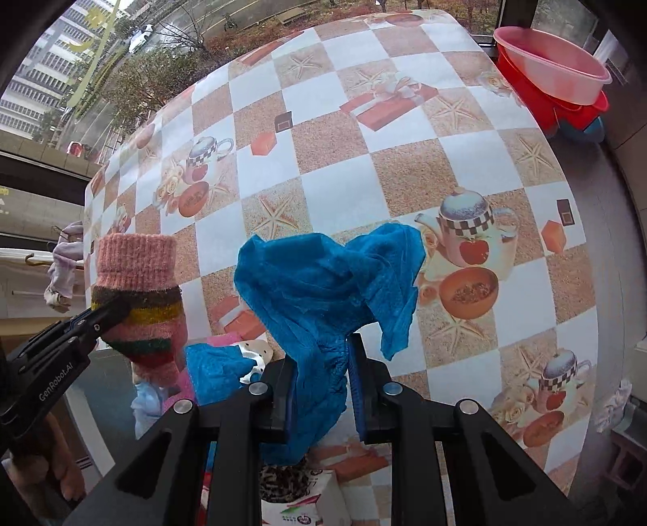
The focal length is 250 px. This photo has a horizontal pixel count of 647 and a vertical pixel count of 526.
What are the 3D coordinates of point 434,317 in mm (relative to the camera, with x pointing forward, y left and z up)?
(182, -85, -32)

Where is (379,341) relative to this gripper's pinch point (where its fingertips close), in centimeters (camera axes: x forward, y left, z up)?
(6.3, -4.1, -1.5)

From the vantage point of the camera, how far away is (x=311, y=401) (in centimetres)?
9.5

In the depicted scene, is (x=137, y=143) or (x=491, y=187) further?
(x=137, y=143)

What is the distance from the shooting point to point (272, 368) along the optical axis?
9.1 centimetres

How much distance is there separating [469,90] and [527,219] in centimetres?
14.8

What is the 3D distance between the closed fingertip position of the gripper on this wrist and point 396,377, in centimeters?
9.1

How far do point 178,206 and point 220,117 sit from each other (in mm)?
124

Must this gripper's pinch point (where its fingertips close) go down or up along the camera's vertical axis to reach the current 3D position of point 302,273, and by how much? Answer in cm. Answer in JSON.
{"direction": "up", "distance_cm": 3.8}

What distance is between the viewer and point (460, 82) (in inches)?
6.91

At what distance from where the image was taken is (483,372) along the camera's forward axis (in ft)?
0.546

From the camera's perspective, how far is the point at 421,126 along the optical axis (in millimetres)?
188

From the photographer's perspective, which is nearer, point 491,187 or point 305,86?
point 491,187

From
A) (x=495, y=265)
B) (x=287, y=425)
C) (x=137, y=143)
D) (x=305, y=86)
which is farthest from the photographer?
(x=137, y=143)

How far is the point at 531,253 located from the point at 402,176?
132 mm

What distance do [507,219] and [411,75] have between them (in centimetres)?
17.8

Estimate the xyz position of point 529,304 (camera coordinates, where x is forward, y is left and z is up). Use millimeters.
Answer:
(158, -171, -24)

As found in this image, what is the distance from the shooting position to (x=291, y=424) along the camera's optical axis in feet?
0.227

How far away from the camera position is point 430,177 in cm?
18.6

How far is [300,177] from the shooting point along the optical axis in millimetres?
216

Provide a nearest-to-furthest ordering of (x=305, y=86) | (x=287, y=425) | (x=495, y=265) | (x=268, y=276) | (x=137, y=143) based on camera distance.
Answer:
(x=287, y=425), (x=268, y=276), (x=495, y=265), (x=305, y=86), (x=137, y=143)

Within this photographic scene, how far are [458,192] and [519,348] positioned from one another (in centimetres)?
14.3

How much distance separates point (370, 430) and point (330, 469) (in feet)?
0.640

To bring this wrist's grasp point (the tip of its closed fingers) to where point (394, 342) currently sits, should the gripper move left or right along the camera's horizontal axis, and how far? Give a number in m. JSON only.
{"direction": "right", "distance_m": 0.025}

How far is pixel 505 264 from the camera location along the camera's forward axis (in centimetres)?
16.6

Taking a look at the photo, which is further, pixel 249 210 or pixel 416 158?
pixel 249 210

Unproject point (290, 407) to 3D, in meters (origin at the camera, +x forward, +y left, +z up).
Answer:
(0.073, 0.012, -0.042)
